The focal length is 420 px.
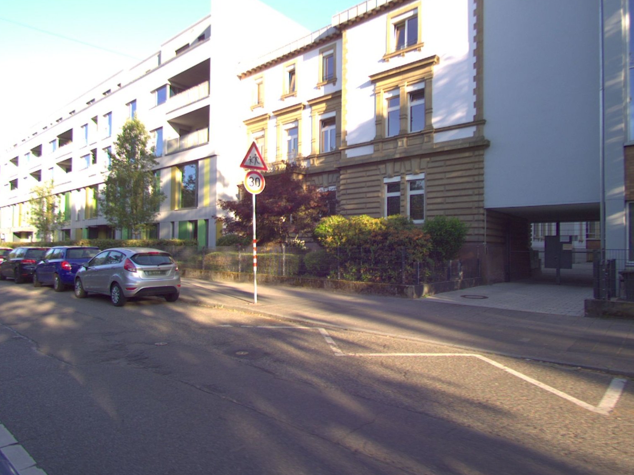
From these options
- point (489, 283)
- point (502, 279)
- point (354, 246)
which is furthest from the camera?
point (502, 279)

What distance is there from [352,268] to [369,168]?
7388mm

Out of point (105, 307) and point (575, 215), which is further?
point (575, 215)

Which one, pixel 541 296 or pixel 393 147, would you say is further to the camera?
pixel 393 147

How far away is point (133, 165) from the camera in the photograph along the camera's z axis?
25883mm

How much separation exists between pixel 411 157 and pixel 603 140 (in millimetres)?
6619

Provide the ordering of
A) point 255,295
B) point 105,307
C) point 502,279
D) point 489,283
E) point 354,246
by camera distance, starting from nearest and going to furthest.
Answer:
point 105,307 → point 255,295 → point 354,246 → point 489,283 → point 502,279

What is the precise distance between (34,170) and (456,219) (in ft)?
168

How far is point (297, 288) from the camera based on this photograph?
47.1 ft

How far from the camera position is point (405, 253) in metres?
11.9

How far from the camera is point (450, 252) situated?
14979 millimetres

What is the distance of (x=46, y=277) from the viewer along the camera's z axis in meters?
13.9

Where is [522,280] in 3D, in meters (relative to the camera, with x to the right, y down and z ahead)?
(9.12, 1.84, 18.67)

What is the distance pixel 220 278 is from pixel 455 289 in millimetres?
9234

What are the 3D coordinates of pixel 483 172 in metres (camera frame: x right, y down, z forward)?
(6.27, -2.38, 15.79)

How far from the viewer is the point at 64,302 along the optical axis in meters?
10.9

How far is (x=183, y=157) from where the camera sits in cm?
2716

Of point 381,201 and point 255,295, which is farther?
point 381,201

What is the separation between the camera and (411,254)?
1190 centimetres

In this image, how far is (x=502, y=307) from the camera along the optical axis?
10250 mm

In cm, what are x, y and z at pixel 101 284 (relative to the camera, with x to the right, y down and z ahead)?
(-569, 121, 1090)

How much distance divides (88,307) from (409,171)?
13.0 m

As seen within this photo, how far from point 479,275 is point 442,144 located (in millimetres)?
5252
